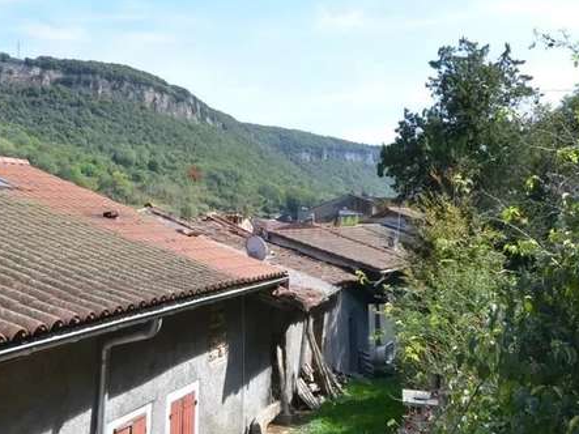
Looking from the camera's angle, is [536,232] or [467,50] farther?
[467,50]

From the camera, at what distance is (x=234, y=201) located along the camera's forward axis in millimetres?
71005

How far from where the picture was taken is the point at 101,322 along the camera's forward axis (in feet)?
22.0

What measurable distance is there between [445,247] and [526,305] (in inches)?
449

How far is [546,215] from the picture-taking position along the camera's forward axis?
8.26 m

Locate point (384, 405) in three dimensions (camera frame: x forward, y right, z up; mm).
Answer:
(17921, 2112, -4234)

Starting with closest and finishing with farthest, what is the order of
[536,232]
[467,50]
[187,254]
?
[536,232] < [187,254] < [467,50]

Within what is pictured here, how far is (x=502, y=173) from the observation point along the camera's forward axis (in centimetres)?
2961

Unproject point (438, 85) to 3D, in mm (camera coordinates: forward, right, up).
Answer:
(32121, 5967, 5325)

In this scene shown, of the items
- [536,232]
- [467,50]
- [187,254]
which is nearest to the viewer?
[536,232]

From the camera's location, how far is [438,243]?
16.3m

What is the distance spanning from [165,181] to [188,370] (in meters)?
56.5

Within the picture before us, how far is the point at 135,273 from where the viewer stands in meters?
9.23

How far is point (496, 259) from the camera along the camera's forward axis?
1383 cm

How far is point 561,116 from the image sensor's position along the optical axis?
19.8 meters

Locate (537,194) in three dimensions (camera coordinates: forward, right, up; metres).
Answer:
(21.23, 6.53, 0.62)

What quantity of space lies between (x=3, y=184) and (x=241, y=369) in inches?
202

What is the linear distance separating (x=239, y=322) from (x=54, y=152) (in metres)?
50.9

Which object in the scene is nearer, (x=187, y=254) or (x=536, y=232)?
(x=536, y=232)

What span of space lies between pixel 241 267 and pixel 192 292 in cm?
418

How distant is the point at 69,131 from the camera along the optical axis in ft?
239

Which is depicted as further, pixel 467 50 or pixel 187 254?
pixel 467 50

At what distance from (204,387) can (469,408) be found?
6950mm
